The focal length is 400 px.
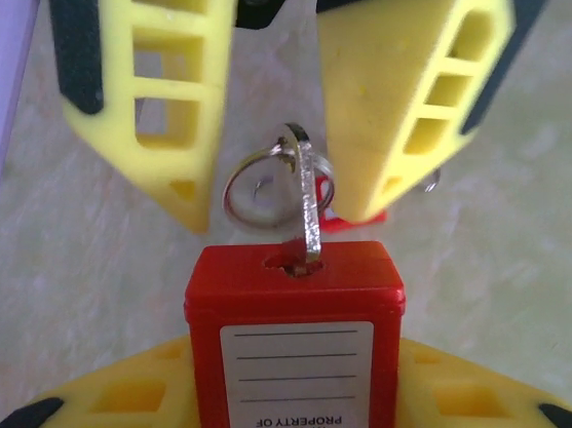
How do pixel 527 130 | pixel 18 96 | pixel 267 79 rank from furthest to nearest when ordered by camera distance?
pixel 18 96
pixel 267 79
pixel 527 130

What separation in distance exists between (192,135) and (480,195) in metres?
0.228

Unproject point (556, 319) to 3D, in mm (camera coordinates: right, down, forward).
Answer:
(148, 58, 218)

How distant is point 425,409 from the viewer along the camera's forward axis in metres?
0.060

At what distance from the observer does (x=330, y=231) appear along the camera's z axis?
0.292 meters

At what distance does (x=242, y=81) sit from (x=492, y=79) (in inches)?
12.29

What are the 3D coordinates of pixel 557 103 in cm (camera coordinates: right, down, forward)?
(16.9, -6.9, 24.6)

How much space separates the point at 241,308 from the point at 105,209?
39.0cm

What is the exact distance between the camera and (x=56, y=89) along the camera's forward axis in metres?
0.520

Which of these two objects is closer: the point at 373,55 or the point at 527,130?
the point at 373,55

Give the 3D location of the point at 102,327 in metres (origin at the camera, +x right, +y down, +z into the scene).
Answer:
(-0.169, 0.105, 0.374)

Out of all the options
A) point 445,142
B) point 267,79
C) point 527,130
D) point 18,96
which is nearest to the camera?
point 445,142

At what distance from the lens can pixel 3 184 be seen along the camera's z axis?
51.9cm

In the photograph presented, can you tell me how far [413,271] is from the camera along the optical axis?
0.853 feet

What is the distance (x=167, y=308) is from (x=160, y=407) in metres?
0.298

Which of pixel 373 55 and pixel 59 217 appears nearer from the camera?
pixel 373 55

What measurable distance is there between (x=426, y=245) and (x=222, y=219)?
168 mm

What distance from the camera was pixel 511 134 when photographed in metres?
0.253

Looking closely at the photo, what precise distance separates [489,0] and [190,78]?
0.059m

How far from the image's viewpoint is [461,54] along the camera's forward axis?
0.280ft

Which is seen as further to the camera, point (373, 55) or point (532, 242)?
point (532, 242)

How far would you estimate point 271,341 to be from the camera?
6.9 centimetres

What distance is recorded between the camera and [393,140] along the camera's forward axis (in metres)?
0.093
